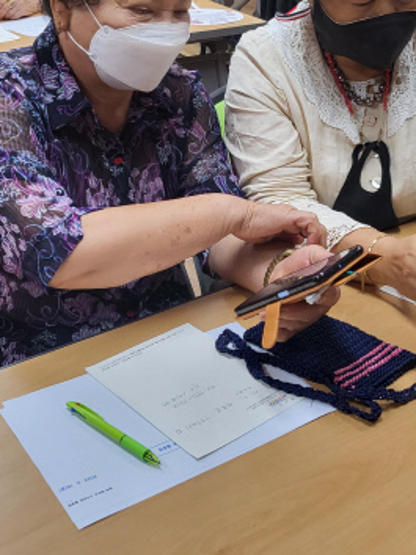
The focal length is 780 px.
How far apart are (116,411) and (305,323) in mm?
297

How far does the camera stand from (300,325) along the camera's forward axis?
1121mm

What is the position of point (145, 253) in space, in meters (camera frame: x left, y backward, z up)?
(0.08, -1.07, 0.03)

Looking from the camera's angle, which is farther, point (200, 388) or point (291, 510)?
point (200, 388)

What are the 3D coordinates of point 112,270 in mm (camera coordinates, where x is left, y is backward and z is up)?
(129, -1065, 11)

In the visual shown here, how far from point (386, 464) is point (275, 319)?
21 centimetres

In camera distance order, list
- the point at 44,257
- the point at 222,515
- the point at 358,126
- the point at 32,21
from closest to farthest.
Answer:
1. the point at 222,515
2. the point at 44,257
3. the point at 358,126
4. the point at 32,21

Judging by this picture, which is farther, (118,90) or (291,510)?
(118,90)

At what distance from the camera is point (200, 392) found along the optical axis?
103 centimetres

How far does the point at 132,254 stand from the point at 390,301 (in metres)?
0.44

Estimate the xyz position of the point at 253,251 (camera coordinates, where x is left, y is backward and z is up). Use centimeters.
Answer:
(-7, -126, 4)

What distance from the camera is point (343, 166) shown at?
1.48 meters

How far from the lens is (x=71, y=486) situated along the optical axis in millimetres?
892

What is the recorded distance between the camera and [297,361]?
107 centimetres

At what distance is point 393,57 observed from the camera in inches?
55.5

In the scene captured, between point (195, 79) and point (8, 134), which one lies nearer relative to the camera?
point (8, 134)

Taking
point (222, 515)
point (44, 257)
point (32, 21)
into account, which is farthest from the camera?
point (32, 21)

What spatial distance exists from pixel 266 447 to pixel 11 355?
20.6 inches

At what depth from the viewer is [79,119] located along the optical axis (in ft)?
3.96

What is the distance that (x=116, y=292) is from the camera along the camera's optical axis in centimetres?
132

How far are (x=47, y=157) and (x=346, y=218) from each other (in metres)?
0.54

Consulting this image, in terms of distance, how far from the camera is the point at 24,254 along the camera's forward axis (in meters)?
1.04

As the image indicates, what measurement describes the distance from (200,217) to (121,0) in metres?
0.35
